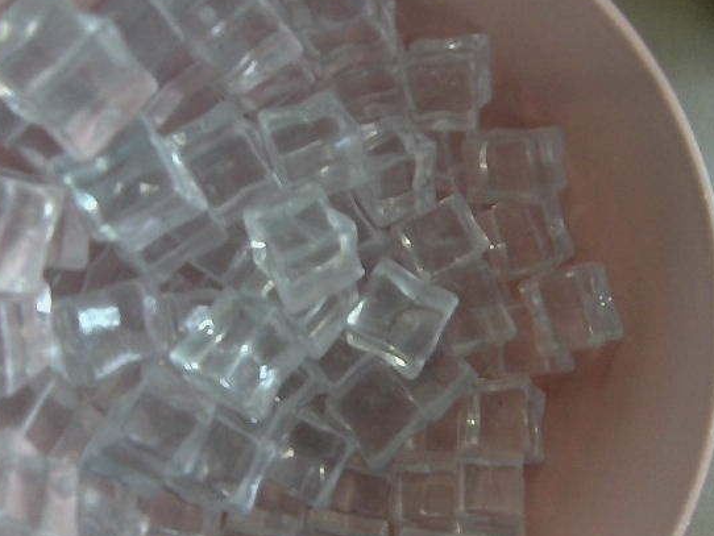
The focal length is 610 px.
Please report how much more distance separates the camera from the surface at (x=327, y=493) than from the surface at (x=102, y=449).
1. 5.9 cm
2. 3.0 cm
2
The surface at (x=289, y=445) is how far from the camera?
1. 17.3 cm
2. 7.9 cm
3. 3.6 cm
1
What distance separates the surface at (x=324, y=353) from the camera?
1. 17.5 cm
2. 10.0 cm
1
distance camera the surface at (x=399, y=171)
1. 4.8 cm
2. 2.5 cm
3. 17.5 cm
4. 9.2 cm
3
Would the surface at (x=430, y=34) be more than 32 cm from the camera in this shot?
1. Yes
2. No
2
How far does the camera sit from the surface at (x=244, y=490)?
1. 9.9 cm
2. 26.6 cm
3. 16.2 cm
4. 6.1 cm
3
